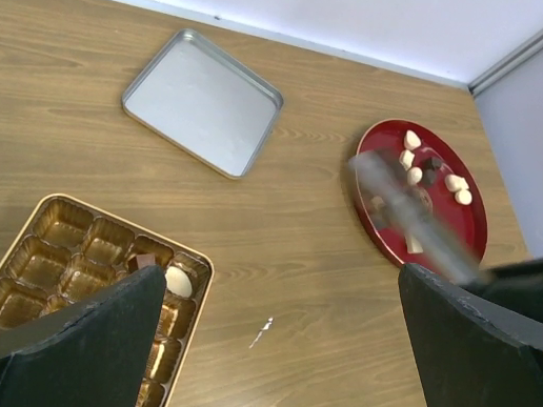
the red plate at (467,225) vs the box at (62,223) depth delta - 31 cm.
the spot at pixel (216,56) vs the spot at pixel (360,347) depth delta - 9 cm.
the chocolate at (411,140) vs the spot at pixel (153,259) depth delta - 31 cm.
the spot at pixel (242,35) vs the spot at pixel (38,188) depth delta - 24 cm.
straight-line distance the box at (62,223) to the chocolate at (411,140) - 58 cm.
